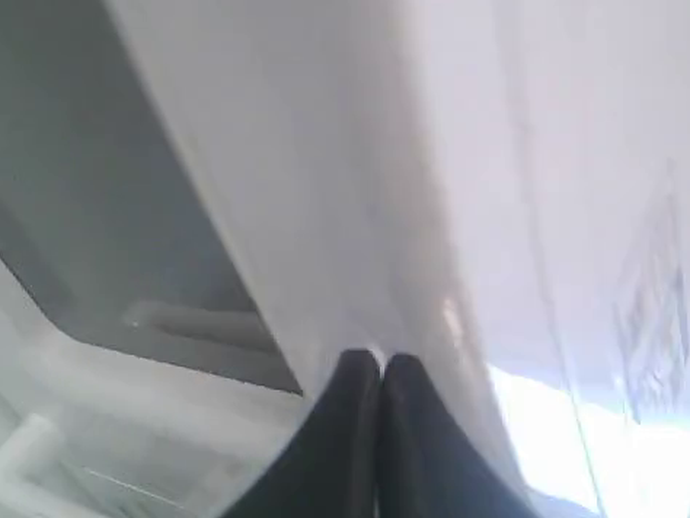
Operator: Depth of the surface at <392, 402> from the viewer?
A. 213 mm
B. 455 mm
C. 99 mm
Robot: C
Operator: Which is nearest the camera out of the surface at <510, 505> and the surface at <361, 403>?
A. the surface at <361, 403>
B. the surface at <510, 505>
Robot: B
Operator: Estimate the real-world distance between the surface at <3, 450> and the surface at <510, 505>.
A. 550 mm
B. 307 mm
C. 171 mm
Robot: B
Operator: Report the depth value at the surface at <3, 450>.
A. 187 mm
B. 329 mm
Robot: B
